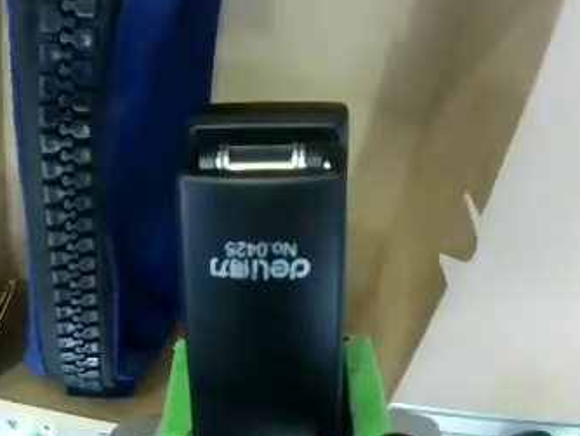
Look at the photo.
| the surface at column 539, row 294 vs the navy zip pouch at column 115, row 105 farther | The surface at column 539, row 294 |
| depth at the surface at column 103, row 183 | 17.7 cm |
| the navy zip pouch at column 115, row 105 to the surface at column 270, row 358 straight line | 9.8 cm |
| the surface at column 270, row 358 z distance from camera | 11.0 cm |
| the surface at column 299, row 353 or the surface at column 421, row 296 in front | The surface at column 299, row 353 |
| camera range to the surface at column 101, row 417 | 25.4 cm |
